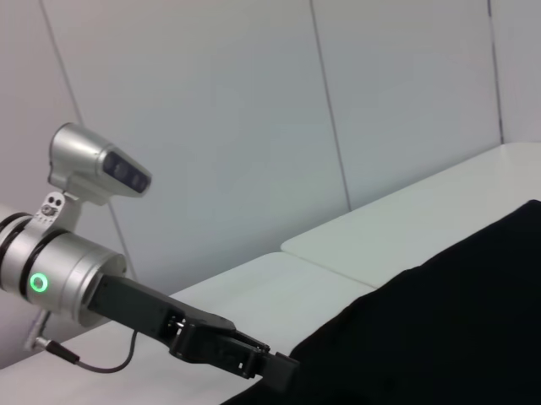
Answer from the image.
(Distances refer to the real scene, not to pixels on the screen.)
* **measured distance point [267, 375] to point [217, 141]:** 47.2 centimeters
* **measured distance point [455, 202] to point [332, 94]:** 27.2 centimeters
* **measured distance point [206, 341] to point [182, 111]:** 45.6 centimeters
